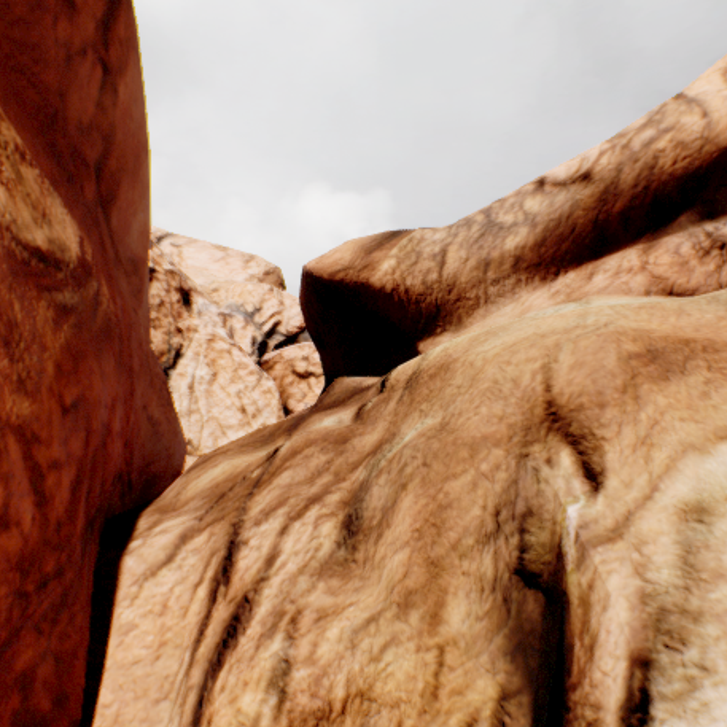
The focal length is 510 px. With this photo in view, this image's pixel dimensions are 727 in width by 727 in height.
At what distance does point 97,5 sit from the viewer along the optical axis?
5656 millimetres

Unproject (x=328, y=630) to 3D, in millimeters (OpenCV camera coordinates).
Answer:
(-240, 1891, 3608)

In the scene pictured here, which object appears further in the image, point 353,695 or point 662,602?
point 353,695

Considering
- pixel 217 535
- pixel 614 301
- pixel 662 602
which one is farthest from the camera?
pixel 614 301

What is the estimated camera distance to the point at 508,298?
20.3ft

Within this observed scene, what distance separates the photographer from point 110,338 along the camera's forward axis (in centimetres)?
534

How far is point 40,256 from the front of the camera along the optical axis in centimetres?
408

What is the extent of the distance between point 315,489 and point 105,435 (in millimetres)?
2217

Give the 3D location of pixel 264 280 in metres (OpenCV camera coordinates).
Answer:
(-13.64, -11.55, 72.14)

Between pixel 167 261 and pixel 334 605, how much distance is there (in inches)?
1286

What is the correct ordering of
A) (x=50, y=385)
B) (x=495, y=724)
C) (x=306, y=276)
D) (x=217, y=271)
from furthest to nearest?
(x=217, y=271), (x=306, y=276), (x=50, y=385), (x=495, y=724)

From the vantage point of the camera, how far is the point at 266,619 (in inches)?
154

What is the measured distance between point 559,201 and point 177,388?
28.0m

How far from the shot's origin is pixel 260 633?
3843 millimetres

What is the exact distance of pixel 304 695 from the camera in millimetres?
3530

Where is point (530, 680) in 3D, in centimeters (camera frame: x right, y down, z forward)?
(104, 196, 310)

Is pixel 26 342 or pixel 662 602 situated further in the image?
pixel 26 342

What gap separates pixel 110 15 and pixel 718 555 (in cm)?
767

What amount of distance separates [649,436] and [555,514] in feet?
2.74

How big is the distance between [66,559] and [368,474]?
2474 mm

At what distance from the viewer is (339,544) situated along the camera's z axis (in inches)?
162

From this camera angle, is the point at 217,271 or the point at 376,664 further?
the point at 217,271

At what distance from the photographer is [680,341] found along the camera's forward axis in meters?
3.96
